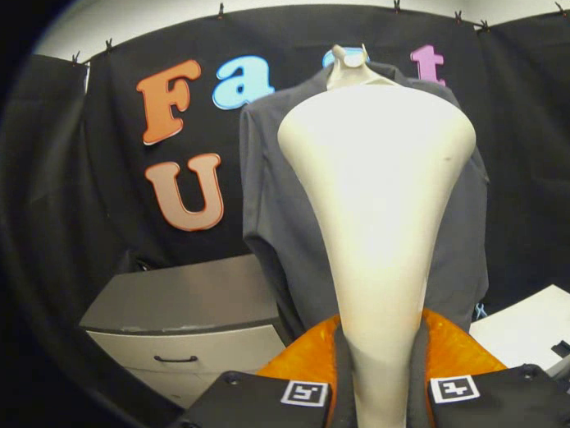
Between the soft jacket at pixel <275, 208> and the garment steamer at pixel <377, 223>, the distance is 29.7 cm.
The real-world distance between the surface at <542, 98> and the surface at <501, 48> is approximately 41.1 cm.
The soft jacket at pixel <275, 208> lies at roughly 39.7 cm from the camera.
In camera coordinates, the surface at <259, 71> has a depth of 90.4 cm.
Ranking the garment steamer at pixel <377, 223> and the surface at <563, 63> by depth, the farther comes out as the surface at <563, 63>.
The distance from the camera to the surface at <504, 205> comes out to 106.2 cm.
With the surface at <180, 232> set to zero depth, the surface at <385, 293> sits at -102.0 cm.
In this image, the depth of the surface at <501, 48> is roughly 74.8 cm.
